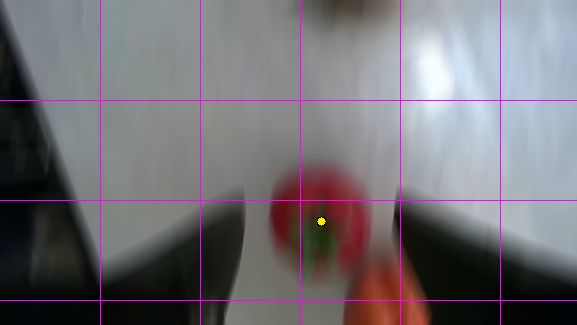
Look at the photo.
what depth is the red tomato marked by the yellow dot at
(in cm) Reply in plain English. Close to 17.4cm.
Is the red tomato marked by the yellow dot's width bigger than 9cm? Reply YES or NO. NO
